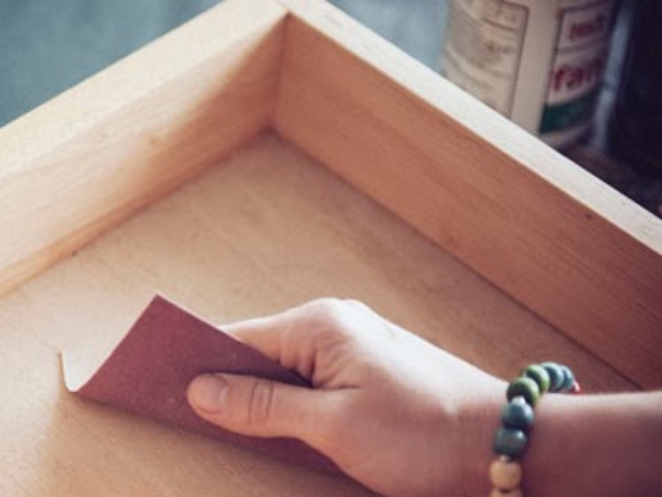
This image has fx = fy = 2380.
What's the distance from my viewpoint to the brown sandpaper?
38.6 inches.
Please compute the straight-line distance between the beaded bracelet at pixel (517,446) and the brown sandpaper at pixel (174,369).
5.7 inches.
What's the distance between pixel (529,292) and pixel (455,339)?
1.6 inches.
I'd like to know the distance between pixel (232,274) and pixel (144,459).
4.5 inches.
Distance of the beaded bracelet from the lens?
37.0 inches.
Is pixel (232,274) out past 70 inches from the camera?
Nope.
